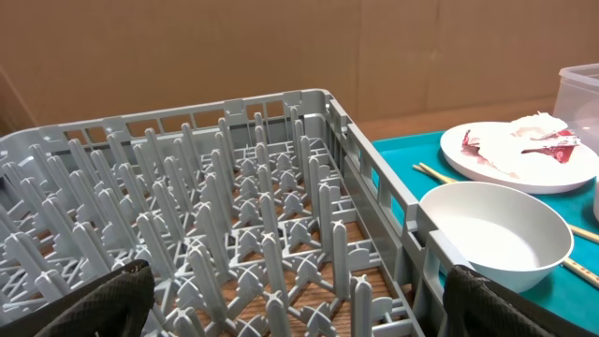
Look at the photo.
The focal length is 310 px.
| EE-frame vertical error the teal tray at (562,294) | down: 13 cm |
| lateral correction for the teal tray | right: 22 cm |
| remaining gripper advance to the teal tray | 11 cm |
